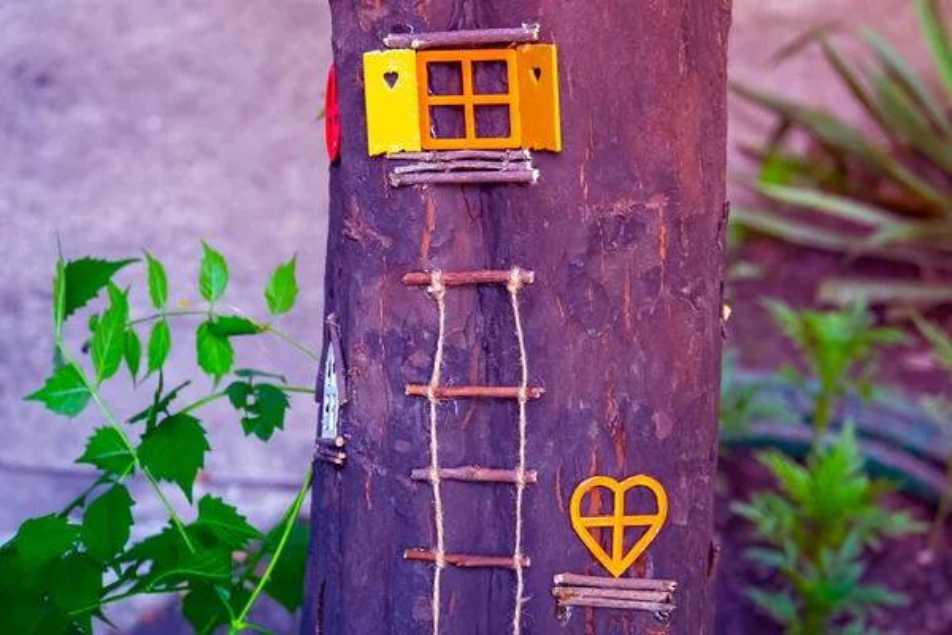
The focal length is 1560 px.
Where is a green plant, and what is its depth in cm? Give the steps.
Pixel: (825, 486)
Opposite edges: (816, 632), (835, 311)
Apparent size = sqrt((835 - 816)^2 + (632 - 311)^2) = 322 px
Physical size: about 35.4 cm
Distance from the camera = focal length * physical size / apparent size = 1560 * 35.4 / 322 = 171.5 cm
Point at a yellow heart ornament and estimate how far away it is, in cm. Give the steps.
Pixel: (618, 519)
Opposite edges: (595, 558), (646, 477)
Apparent size = sqrt((646 - 595)^2 + (558 - 477)^2) = 96 px
Physical size: about 5.9 cm
Distance from the camera = focal length * physical size / apparent size = 1560 * 5.9 / 96 = 95.9 cm
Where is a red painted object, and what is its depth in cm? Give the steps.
Pixel: (332, 116)
Opposite edges: (330, 65), (333, 161)
Apparent size = sqrt((333 - 330)^2 + (161 - 65)^2) = 96 px
Physical size: about 6.1 cm
Distance from the camera = focal length * physical size / apparent size = 1560 * 6.1 / 96 = 99.1 cm
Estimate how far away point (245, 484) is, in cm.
203.7
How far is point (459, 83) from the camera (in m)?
0.93
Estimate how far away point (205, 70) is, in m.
1.97
